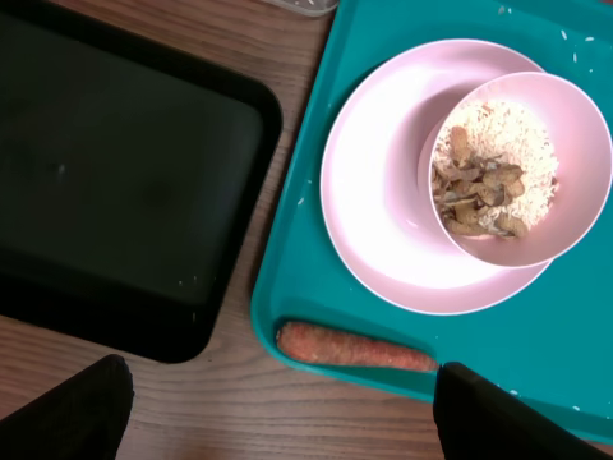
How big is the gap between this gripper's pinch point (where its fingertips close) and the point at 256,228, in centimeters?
20.8

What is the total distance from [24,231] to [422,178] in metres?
0.273

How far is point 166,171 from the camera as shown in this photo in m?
0.283

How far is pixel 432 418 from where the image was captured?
1.111ft

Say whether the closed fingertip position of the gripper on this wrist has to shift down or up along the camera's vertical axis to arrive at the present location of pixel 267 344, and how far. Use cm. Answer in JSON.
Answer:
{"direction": "down", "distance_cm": 4.8}

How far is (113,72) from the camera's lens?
0.269 meters

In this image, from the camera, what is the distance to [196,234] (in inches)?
11.47

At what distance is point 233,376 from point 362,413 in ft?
0.352

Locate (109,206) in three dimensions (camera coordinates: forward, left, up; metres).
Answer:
(0.281, 0.137, 0.016)

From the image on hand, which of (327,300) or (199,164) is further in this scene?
(327,300)

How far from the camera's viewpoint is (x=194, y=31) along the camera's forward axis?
0.898 feet

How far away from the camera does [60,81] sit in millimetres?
265

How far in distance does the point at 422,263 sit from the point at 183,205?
0.176m

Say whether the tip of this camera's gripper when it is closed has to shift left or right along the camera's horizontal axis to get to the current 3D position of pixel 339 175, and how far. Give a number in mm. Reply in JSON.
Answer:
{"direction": "right", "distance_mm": 28}

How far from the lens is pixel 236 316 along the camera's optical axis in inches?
12.03

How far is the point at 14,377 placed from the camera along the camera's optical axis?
291 mm

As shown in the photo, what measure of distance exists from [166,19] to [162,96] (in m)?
0.050

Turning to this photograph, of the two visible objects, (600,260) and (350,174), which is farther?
(600,260)

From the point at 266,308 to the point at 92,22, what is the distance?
0.732ft

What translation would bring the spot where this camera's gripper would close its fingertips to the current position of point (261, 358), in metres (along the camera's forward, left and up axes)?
(0.218, 0.029, -0.063)

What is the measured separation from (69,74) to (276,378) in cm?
26.0

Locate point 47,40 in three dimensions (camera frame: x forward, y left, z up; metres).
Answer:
(0.261, 0.169, 0.124)

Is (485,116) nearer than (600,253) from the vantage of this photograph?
Yes

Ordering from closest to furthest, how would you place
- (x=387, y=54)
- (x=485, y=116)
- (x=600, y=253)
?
(x=485, y=116)
(x=387, y=54)
(x=600, y=253)

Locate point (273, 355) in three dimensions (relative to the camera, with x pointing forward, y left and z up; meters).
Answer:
(0.298, 0.024, -0.091)

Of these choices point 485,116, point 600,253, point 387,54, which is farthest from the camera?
point 600,253

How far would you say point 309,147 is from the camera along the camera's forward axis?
0.945ft
